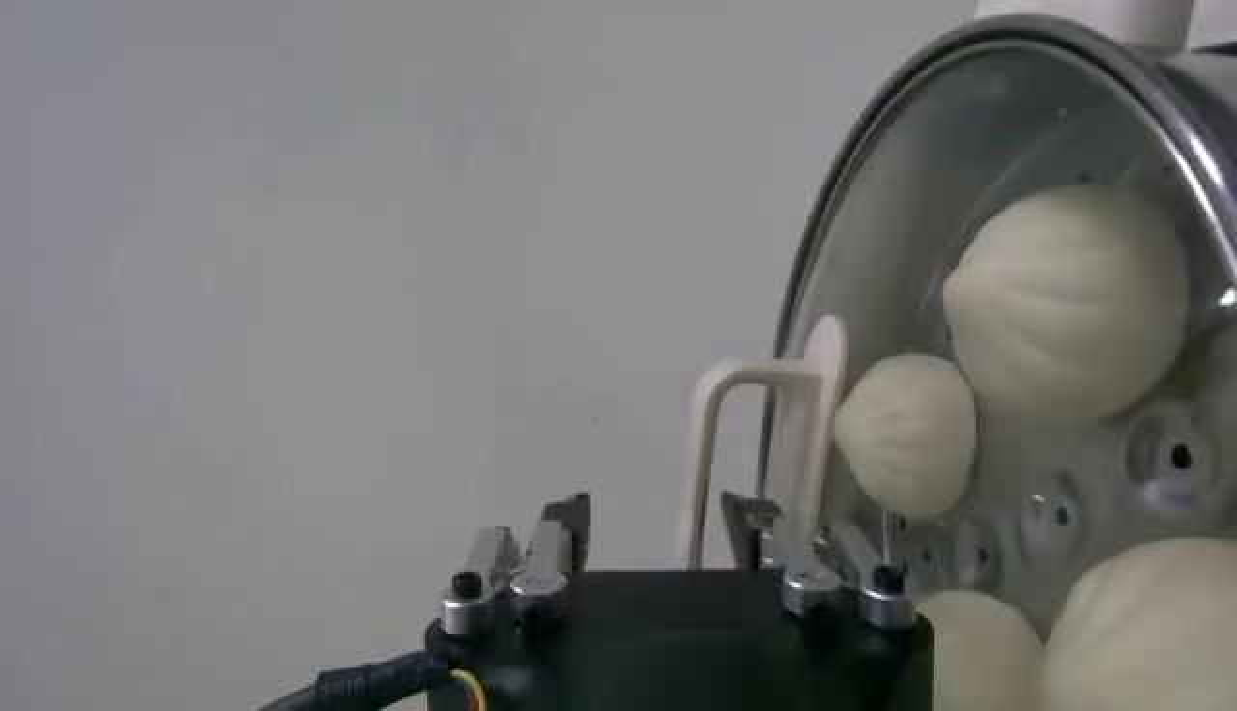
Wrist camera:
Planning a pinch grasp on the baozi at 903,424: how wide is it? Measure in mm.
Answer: 62
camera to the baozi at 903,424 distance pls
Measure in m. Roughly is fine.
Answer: 0.29
